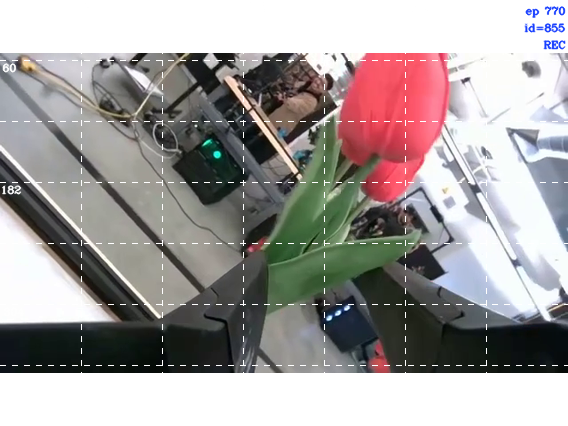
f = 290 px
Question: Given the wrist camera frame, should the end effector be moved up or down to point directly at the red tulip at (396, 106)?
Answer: Up.

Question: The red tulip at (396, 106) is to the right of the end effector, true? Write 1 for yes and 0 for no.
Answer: 1

